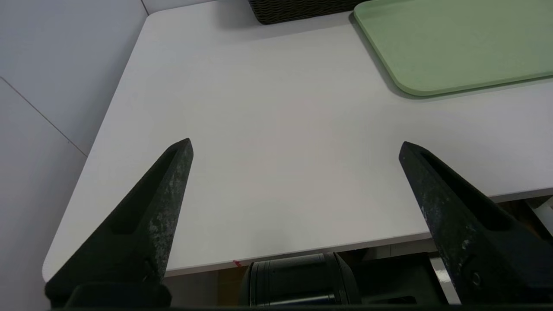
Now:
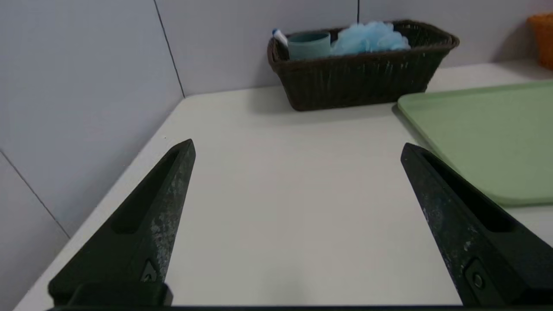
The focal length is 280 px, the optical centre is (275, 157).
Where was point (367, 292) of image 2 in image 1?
[317, 163]
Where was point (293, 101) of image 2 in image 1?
[258, 14]
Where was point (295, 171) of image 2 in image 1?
[264, 82]
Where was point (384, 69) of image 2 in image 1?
out of view
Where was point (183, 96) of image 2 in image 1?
[147, 12]
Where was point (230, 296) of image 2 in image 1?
[224, 176]
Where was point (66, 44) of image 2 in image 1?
out of view
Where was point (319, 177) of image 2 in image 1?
[284, 86]
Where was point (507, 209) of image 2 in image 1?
[420, 101]
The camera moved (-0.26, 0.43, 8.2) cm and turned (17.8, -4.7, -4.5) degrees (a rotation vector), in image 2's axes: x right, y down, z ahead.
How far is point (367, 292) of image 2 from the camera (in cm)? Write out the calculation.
In image 1: (317, 163)
Lens distortion: small
Corrected for the turn = (317, 163) rotated by (-17.8, 4.7, 4.5) degrees = (340, 259)
Parallax in y = 259 - 292 = -33 px
Pixels from centre = 259 - 157 = 102 px
Depth = (focal length * move down - pixels from centre * move ahead) / parallax = (280 * 0.43 - 102 * 8.2) / (-33) = (120.4 - 836.4) / (-33) = -716 / (-33) = 21.7 cm
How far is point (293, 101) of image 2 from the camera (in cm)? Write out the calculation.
In image 1: (258, 14)
Lens distortion: small
Corrected for the turn = (258, 14) rotated by (-17.8, 4.7, 4.5) degrees = (289, 111)
Parallax in y = 111 - 101 = 10 px
Pixels from centre = 111 - 157 = -46 px
Depth = (focal length * move down - pixels from centre * move ahead) / parallax = (280 * 0.43 - (-46) * 8.2) / 10 = (120.4 - (-377.2)) / 10 = 497.6 / 10 = 49.8 cm
